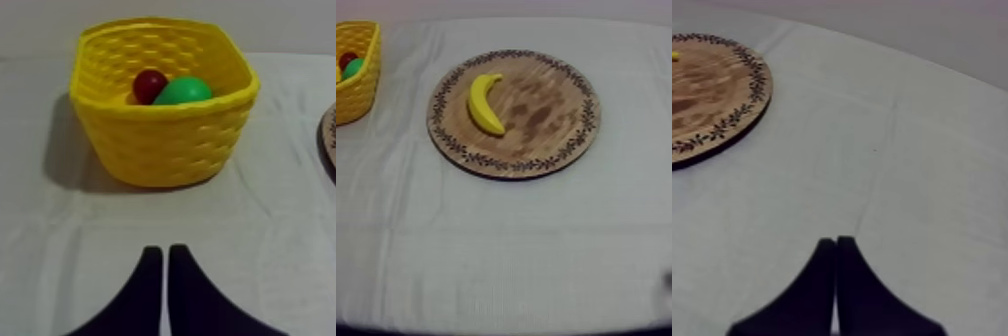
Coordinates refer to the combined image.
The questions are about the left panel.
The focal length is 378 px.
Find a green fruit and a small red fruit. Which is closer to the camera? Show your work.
Green fruit: at (181, 91), depth ~ 42.0 cm
Small red fruit: at (149, 84), depth ~ 48.1 cm
Depths: 42.0 < 48.1
Closer to the camera: green fruit
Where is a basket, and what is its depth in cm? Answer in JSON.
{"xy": [160, 141], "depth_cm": 33.5}
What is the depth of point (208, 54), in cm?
47.9
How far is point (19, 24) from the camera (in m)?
0.645
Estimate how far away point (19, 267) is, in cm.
32.0
